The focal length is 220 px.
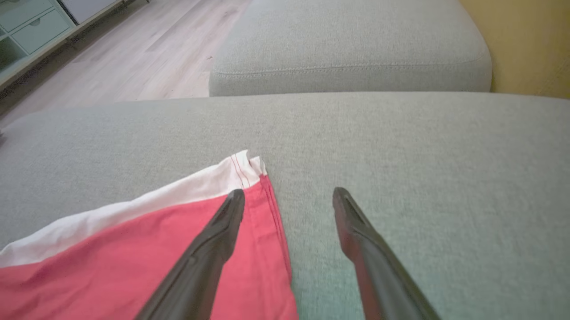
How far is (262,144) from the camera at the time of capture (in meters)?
0.236

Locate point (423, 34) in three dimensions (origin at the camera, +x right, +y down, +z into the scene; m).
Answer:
(0.241, -0.250, 0.371)

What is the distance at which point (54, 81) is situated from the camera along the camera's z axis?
4.804 ft

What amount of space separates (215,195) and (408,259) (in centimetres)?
15.7

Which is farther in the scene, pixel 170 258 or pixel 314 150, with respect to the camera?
pixel 314 150

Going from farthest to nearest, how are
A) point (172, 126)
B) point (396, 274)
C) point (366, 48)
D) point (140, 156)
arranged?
point (366, 48) → point (172, 126) → point (140, 156) → point (396, 274)

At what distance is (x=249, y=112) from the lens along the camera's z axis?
0.284m

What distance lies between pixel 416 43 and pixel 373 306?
0.448 meters

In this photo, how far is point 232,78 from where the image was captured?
43.7cm

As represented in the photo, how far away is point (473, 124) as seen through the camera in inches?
8.68

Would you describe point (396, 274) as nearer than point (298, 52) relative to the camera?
Yes

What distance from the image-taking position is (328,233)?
167mm

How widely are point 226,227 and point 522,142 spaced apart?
0.279m

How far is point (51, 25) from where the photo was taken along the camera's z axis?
1466 millimetres

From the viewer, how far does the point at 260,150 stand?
0.753 ft

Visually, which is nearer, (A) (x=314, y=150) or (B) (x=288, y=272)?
(B) (x=288, y=272)

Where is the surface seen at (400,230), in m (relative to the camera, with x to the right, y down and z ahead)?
(0.086, 0.039, 0.162)

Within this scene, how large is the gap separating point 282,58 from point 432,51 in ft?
0.846

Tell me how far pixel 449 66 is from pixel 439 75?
0.019m

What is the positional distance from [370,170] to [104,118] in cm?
39.6

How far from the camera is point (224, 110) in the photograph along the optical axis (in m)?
0.298

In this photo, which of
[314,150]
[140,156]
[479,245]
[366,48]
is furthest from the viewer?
[366,48]

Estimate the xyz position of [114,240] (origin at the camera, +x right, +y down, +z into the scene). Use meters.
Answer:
(-0.135, 0.050, 0.170)
